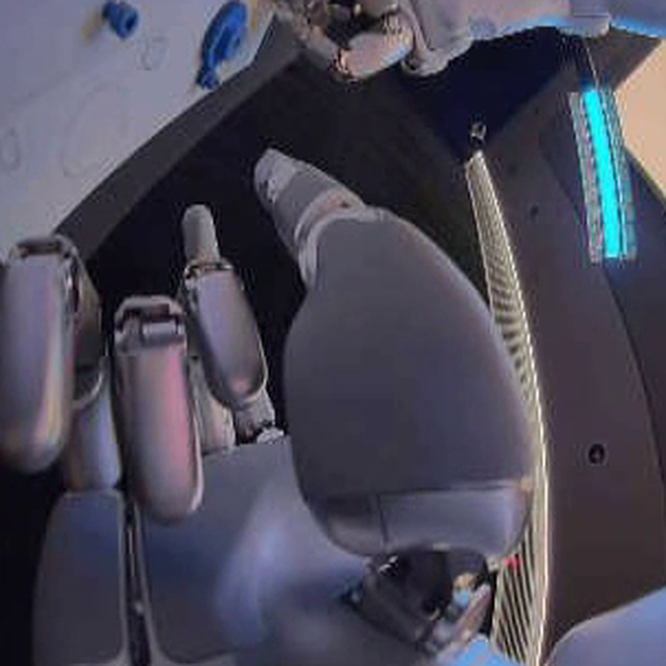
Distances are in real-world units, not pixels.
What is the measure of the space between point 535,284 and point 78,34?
2.120m

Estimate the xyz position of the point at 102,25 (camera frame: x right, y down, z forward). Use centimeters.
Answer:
(-10.8, -11.6, 8.1)

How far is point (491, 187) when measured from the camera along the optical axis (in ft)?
7.320

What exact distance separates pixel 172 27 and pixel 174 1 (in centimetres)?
2.4

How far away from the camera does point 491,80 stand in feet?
6.656

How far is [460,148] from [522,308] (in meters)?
1.397

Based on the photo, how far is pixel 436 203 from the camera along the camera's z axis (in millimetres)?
1810

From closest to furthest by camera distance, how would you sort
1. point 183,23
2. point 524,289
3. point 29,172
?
point 29,172 < point 183,23 < point 524,289

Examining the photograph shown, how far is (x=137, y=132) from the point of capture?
19.6cm

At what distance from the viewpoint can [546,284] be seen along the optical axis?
159.4cm

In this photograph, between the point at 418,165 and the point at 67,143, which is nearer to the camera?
the point at 67,143

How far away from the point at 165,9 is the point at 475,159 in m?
2.854

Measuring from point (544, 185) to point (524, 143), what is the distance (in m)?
0.483

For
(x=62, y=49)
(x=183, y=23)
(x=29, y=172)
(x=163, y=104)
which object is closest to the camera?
(x=62, y=49)

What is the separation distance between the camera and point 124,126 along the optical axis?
16.9 centimetres

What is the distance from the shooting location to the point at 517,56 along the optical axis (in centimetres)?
185.5

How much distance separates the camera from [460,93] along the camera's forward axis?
2.129 metres

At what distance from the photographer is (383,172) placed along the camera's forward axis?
1467 millimetres

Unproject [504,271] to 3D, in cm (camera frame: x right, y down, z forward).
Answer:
(116.7, -28.8, 185.0)

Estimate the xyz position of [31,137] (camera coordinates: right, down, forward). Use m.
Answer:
(-0.148, -0.073, 0.083)

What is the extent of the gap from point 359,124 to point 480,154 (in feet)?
5.007

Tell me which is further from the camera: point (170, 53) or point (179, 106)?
point (179, 106)

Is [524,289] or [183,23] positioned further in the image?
[524,289]
